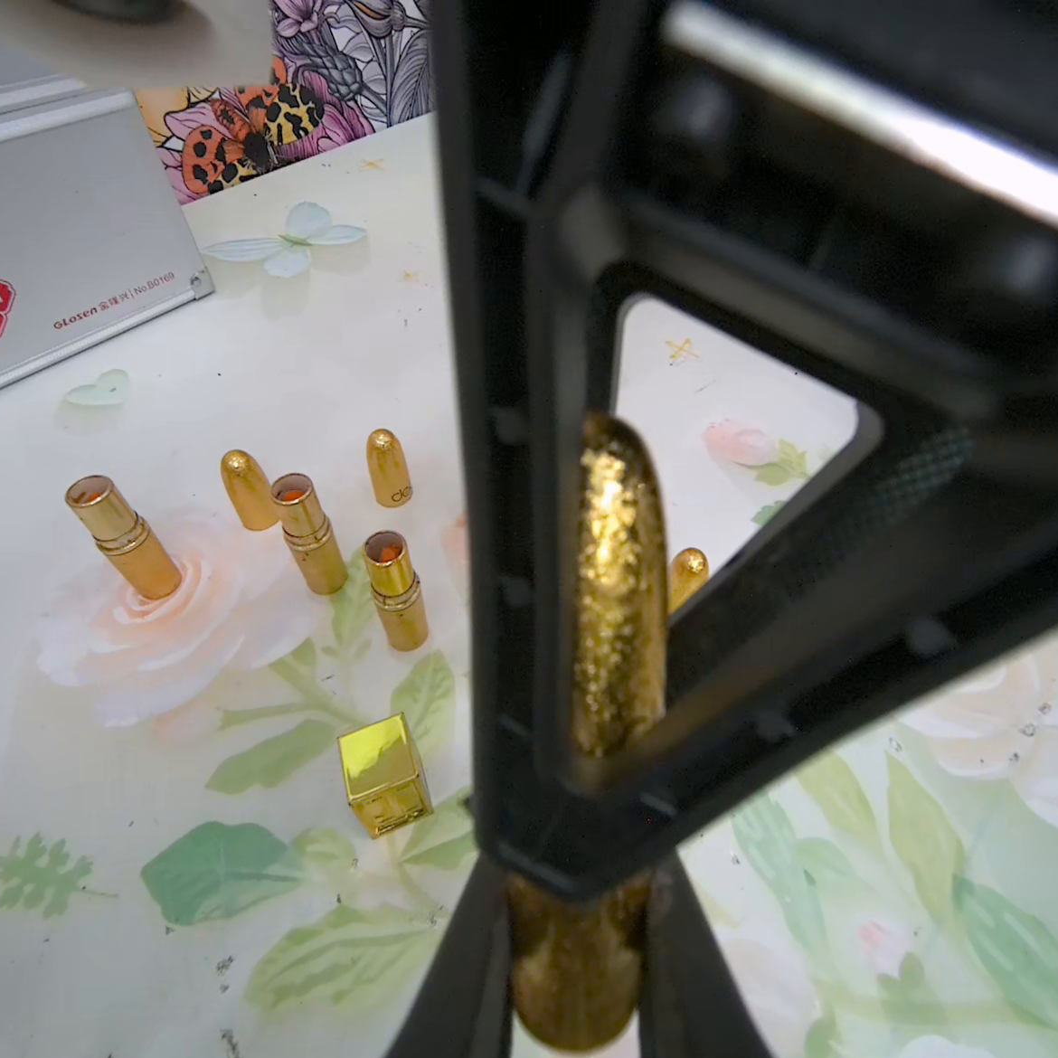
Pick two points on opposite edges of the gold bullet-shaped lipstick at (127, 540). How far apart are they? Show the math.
Actual size ≈ 6.0 cm
Edge pixels: (77, 481), (171, 592)
Apparent size = √((171 − 77)² + (592 − 481)²) = 145 px
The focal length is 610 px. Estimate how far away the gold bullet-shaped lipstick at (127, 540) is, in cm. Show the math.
Depth = focal length × actual size / apparent size = 610 × 6.0 / 145 = 25.2 cm
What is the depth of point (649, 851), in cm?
6.4
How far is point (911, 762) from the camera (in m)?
0.254
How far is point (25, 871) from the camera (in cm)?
21.5
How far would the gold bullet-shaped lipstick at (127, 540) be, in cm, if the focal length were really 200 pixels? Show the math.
Depth = focal length × actual size / apparent size = 200 × 6.0 / 145 = 8.3 cm
